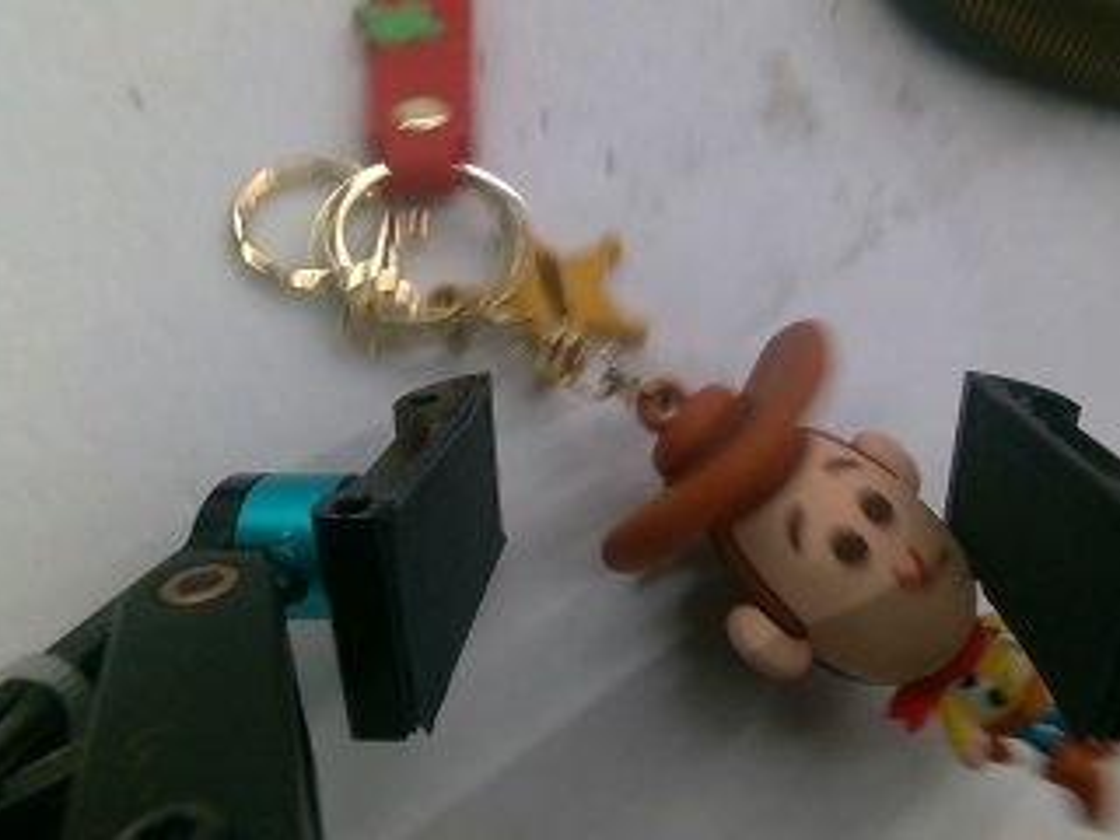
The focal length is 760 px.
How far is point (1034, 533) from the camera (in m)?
0.079
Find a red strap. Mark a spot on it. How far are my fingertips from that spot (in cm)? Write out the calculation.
Where the fingertips would meet: at (723, 470), depth ≈ 11.4 cm
Red strap: at (414, 131), depth ≈ 12.3 cm
Ahead = object depth − fingertip depth = 12.3 − 11.4 = 0.9 cm
Right of the fingertips ≈ -4.9 cm
Down from the fingertips ≈ -5.4 cm
Distance = √(ahead² + right² + down²) = √(0.9² + (-4.9)² + (-5.4)²) = 7.3 cm
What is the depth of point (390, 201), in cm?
12.3
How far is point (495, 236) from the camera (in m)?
0.126
